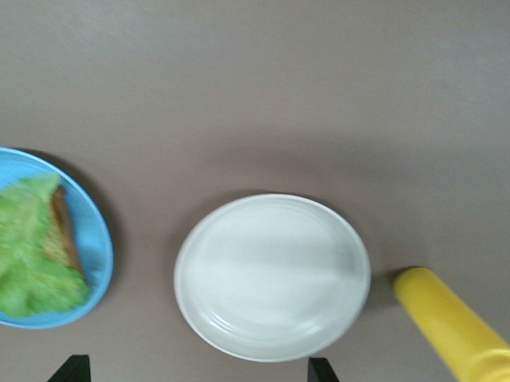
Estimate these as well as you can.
**Question:** If the yellow squeeze bottle at (x=492, y=372) were packed so it is in the same image column as the green lettuce leaf, would that mean pushing it right?
(a) yes (b) no
**Answer:** b

**Question:** To retreat from the yellow squeeze bottle at (x=492, y=372), should a gripper at the image's centre head right or left in the picture?
(a) right (b) left
**Answer:** b

**Question:** Suppose a toy car drives from the green lettuce leaf straight to the photo's right side. Does it have to cross the middle of the photo?
(a) no (b) yes
**Answer:** b

**Question:** Rejecting the object shown lower in the frame, which of the green lettuce leaf or the yellow squeeze bottle at (x=492, y=372) would be chosen?
(a) the green lettuce leaf (b) the yellow squeeze bottle
**Answer:** a

